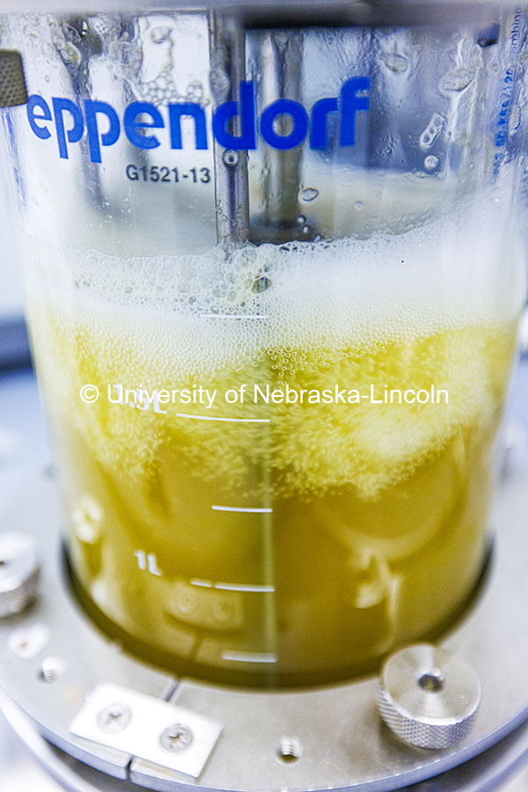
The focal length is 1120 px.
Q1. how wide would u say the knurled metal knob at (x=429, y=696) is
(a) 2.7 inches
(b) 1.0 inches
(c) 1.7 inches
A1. (b)

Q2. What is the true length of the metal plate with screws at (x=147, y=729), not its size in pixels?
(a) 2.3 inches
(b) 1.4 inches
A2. (b)

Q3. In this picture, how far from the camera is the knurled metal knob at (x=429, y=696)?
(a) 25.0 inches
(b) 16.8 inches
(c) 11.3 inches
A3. (c)

